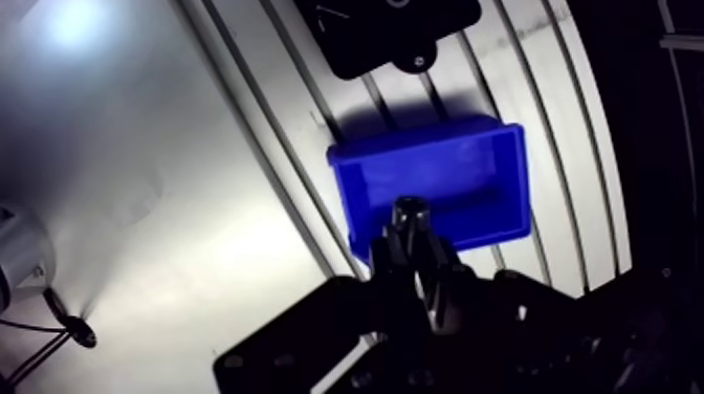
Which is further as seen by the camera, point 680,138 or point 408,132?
point 680,138

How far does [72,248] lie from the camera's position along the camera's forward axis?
442mm

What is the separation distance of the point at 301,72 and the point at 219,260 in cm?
22.1

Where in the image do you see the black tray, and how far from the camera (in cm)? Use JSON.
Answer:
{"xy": [356, 39], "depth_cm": 34.5}

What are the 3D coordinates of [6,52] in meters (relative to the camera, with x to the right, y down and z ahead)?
(-0.415, -0.187, 0.353)

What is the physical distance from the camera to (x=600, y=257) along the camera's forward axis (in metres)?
0.415

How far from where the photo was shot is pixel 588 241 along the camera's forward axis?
1.340 ft

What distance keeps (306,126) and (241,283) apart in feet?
0.631

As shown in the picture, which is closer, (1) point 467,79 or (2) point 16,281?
(1) point 467,79

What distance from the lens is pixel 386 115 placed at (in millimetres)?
383

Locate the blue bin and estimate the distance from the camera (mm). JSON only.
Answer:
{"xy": [435, 183], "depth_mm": 395}

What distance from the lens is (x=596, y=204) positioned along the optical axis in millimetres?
392

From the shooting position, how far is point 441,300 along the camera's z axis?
0.135 m

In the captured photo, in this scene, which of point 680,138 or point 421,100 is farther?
point 680,138

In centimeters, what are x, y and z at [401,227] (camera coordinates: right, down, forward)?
(2.8, 1.1, 17.0)

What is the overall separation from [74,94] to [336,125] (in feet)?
0.983

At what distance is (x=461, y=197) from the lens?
0.398 meters

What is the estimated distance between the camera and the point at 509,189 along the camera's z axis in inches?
13.90

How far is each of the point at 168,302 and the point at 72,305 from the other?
176mm
